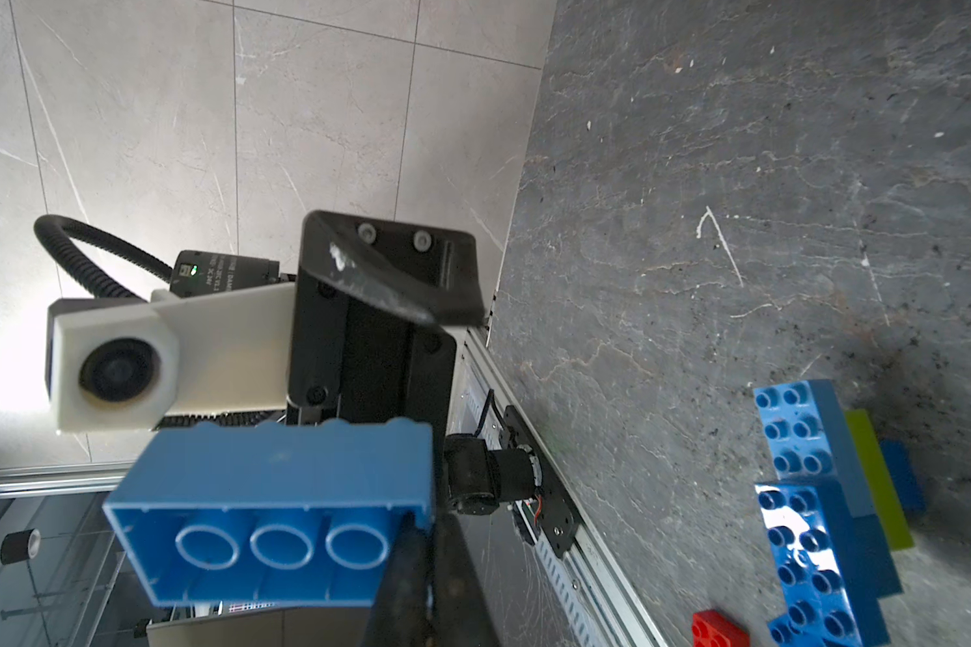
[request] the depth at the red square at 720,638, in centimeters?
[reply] 32.0 cm.
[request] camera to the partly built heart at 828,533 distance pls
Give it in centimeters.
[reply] Its depth is about 20.7 cm.
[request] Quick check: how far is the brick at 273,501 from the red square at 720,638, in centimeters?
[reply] Estimated: 38.7 cm.
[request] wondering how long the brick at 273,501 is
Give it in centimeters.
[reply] close to 7.4 cm
